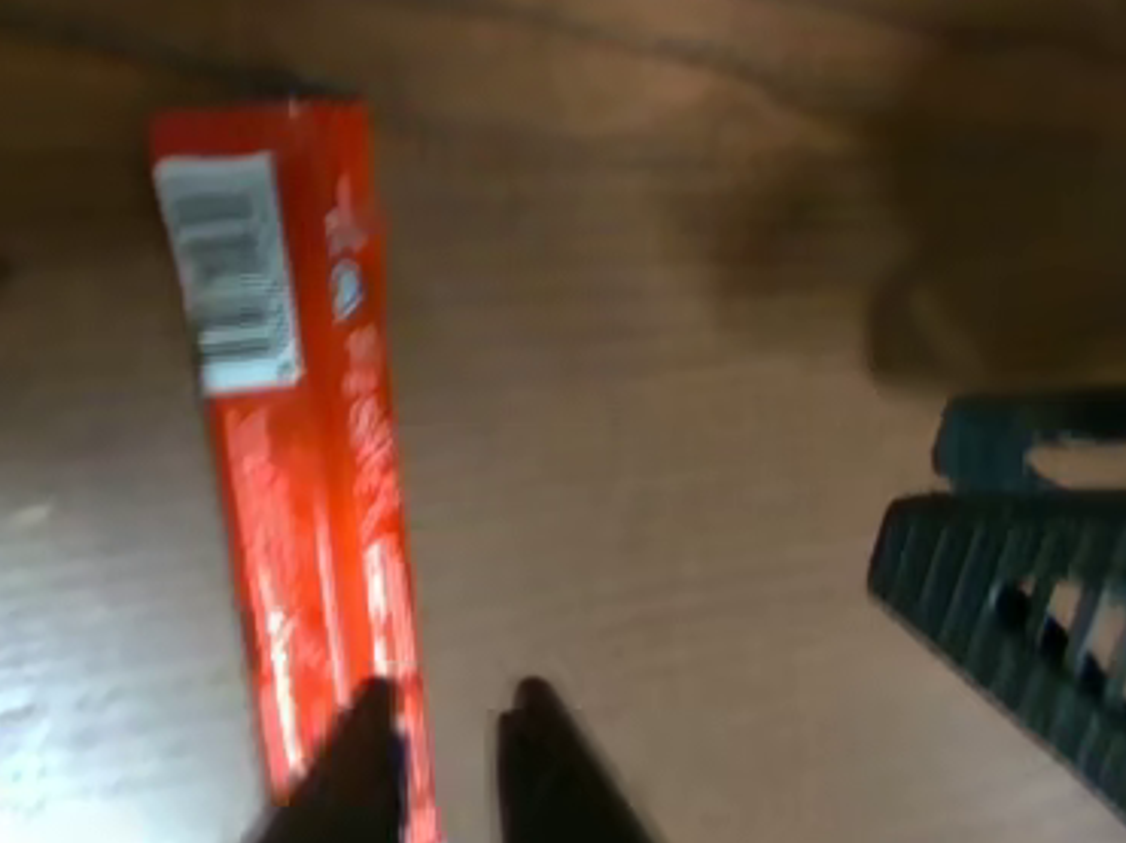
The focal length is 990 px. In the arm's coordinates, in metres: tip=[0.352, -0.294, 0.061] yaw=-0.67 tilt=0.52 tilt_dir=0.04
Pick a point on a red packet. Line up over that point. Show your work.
Red packet: at (299, 445)
Going straight down, the gripper lands at: (285, 563)
Gap right in the picture ≈ 0.002 m
Gap up in the picture ≈ 0.018 m
Picture right, in the arm's axes = (cos(yaw), sin(yaw)) = (cos(-0.67), sin(-0.67)) = (0.784, -0.621)
Picture up, in the arm's axes = (-sin(yaw), cos(yaw)) = (0.621, 0.784)
Move = gap right · picture right + gap up · picture up = 0.002 · (0.784, -0.621) + 0.018 · (0.621, 0.784) = (0.013, 0.013) m
Target = tip + move = (0.352, -0.294) + (0.013, 0.013) = (0.365, -0.281) m
Distance to move = √(0.013² + 0.013²) = 0.018 m
Lined up before moving (within 0.02 m)? 0.018 < 0.02, so yes
